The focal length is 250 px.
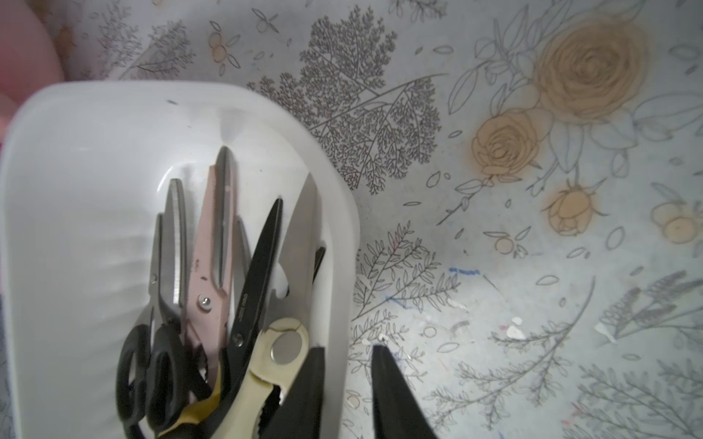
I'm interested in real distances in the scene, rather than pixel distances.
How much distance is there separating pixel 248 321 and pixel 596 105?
18.2cm

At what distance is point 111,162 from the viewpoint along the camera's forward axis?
0.129m

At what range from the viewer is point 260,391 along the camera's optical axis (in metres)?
0.103

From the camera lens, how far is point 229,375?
0.122 m

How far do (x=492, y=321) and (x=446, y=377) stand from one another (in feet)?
0.123

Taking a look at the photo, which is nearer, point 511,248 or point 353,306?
point 511,248

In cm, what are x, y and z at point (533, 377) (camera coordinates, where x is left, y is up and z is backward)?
(-9.1, -7.3, -12.1)

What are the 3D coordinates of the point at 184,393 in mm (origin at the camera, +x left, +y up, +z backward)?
(82, -81, -123)

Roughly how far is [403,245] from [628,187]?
0.321 feet

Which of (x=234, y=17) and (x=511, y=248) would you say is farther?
(x=234, y=17)

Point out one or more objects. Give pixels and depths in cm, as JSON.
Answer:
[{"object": "scissors", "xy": [212, 288], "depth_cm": 14.1}, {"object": "white box", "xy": [76, 170], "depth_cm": 12.1}]

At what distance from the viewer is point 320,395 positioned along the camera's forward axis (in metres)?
0.074

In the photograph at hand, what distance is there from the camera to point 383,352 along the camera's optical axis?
0.289 ft

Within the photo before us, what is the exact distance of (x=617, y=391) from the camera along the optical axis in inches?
4.43

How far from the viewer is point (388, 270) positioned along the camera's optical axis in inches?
5.30

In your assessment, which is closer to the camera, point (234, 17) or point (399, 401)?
point (399, 401)

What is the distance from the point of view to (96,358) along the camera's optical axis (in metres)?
0.141

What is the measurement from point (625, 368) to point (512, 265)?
0.063 metres
